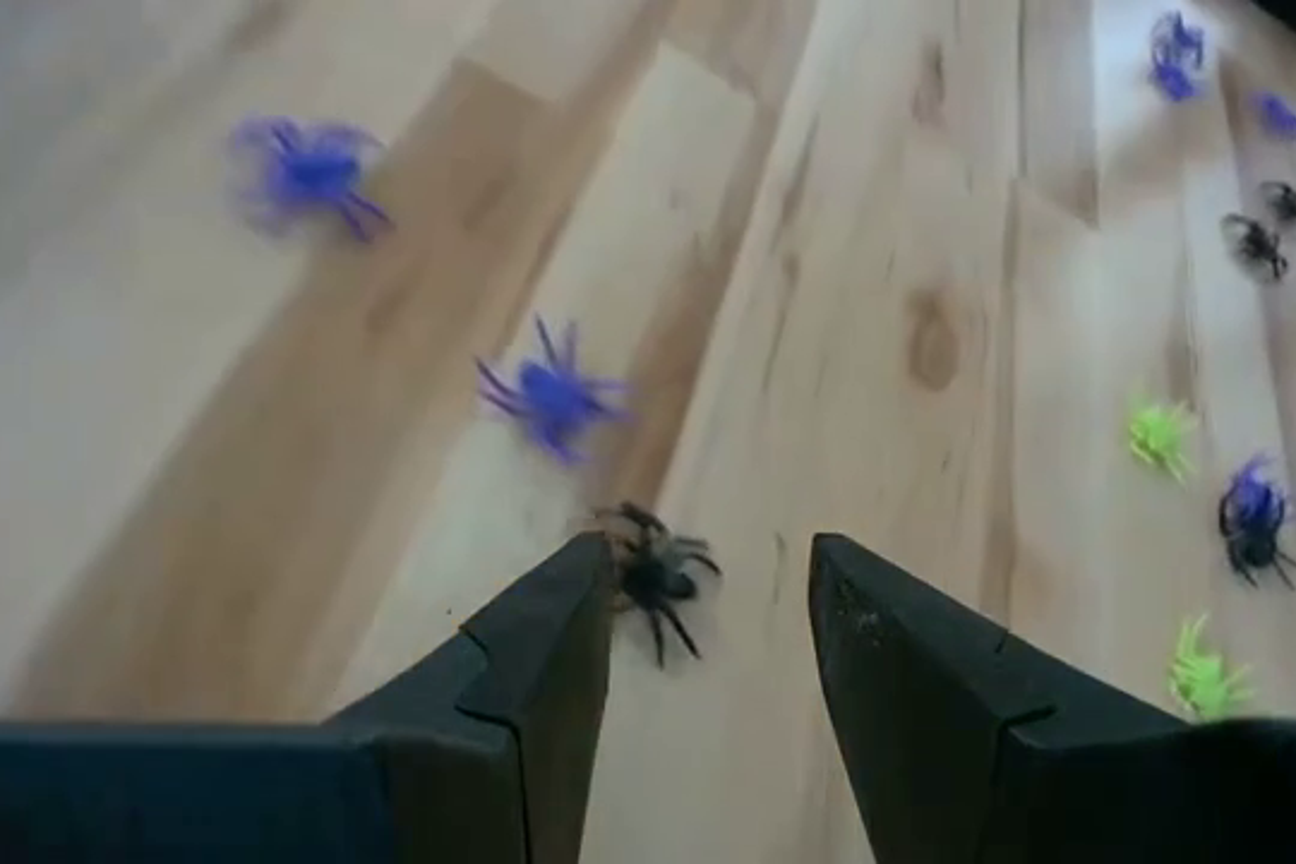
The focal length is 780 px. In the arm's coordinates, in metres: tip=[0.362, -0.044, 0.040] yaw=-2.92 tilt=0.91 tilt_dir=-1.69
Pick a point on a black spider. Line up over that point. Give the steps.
Black spider: at (654, 572)
Spot straight below the gripper: (595, 652)
Error right in the image ≈ 0.013 m
Error up in the image ≈ 0.017 m
Image right, in the arm's axes = (cos(yaw), sin(yaw)) = (cos(-2.92), sin(-2.92)) = (-0.976, -0.220)
Image up, in the arm's axes = (-sin(yaw), cos(yaw)) = (0.220, -0.976)
Move = error right * image right + error up * image up = 0.013 * (-0.976, -0.220) + 0.017 * (0.220, -0.976) = (-0.009, -0.019) m
Goal = tip + move = (0.362, -0.044) + (-0.009, -0.019) = (0.353, -0.063) m
Distance to move = sqrt((-0.009)^2 + (-0.019)^2) = 0.021 m
Lined up before the move (within 0.02 m)? 0.021 >= 0.02, so no
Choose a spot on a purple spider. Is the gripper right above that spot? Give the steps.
Purple spider: at (553, 394)
Spot straight below the gripper: (595, 652)
Error right in the image ≈ -0.012 m
Error up in the image ≈ 0.054 m
Image right, in the arm's axes = (cos(yaw), sin(yaw)) = (cos(-2.92), sin(-2.92)) = (-0.976, -0.220)
Image up, in the arm's axes = (-sin(yaw), cos(yaw)) = (0.220, -0.976)
Move = error right * image right + error up * image up = -0.012 * (-0.976, -0.220) + 0.054 * (0.220, -0.976) = (0.024, -0.050) m
Goal = tip + move = (0.362, -0.044) + (0.024, -0.050) = (0.386, -0.094) m
Distance to move = sqrt(0.024^2 + (-0.050)^2) = 0.055 m
Lined up (within 0.02 m)? 0.055 >= 0.02, so no
